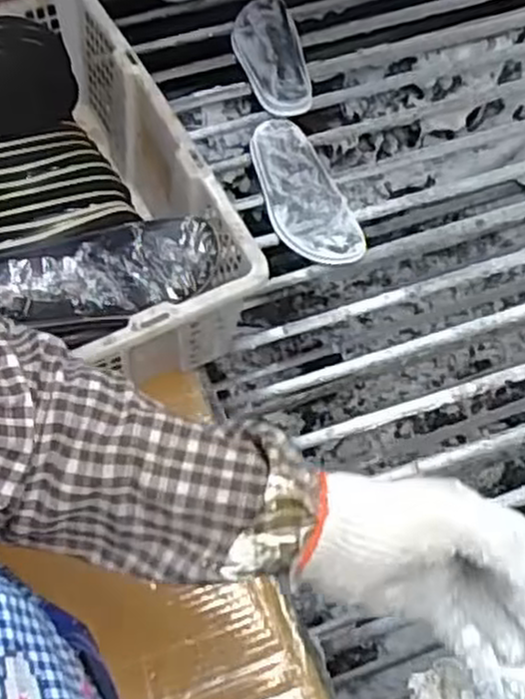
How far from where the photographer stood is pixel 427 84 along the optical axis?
122.2 cm

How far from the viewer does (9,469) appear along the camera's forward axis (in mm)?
430

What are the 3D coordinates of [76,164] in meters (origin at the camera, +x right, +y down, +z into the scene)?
(-0.209, -0.208, 0.867)

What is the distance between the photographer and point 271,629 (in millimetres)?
714

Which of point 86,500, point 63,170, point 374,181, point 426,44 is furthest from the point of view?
point 374,181

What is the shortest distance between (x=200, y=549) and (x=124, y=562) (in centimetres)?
5.5

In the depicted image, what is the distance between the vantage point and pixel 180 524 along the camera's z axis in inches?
18.60

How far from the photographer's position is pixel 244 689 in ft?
2.246

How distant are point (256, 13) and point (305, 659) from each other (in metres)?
0.911

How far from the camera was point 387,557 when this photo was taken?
0.447 meters

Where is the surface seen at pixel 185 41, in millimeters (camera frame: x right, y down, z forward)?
(-119, -473, 1190)

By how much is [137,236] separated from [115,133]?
0.260m

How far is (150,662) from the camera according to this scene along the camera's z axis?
27.50 inches

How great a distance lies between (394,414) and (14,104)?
1.802 ft

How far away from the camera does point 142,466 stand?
46.6 cm

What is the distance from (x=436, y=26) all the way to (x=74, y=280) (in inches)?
32.37

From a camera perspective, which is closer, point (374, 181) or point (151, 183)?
point (151, 183)

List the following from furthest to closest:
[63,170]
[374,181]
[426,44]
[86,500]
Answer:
1. [374,181]
2. [426,44]
3. [63,170]
4. [86,500]

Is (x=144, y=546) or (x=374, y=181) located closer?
(x=144, y=546)

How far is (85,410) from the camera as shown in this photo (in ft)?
1.540

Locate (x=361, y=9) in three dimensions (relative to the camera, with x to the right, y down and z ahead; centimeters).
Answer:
(15.3, -53.0, 122.9)

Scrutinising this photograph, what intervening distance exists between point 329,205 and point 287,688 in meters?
0.554

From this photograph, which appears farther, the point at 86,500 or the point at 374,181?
the point at 374,181
